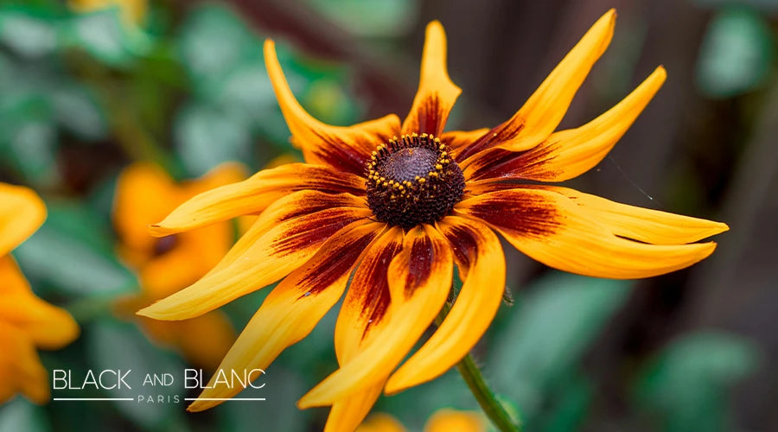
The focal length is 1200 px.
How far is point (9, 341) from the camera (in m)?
0.24
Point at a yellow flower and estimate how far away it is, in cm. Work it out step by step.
Location: (173, 257)
Edge pixels: (150, 163), (197, 364)
Size in the image = √((197 − 150)² + (364 − 163)²) = 206 px
Real size ≈ 5.9 cm
Depth = focal length × real size / size in the image = 1200 × 5.9 / 206 = 34.4 cm
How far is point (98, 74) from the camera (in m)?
0.39
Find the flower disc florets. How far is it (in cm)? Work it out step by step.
Location: (413, 181)
Edge pixels: (367, 194), (459, 168)
Size in the image = √((459 − 367)² + (194 − 168)²) = 96 px
Real size ≈ 1.8 cm
Depth = focal length × real size / size in the image = 1200 × 1.8 / 96 = 22.5 cm
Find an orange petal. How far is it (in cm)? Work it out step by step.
Location: (574, 235)
Edge pixels: (460, 204), (706, 256)
Size in the image = √((706 − 460)² + (256 − 204)²) = 251 px
Real size ≈ 4.3 cm
Depth = focal length × real size / size in the image = 1200 × 4.3 / 251 = 20.6 cm
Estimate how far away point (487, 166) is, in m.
0.23
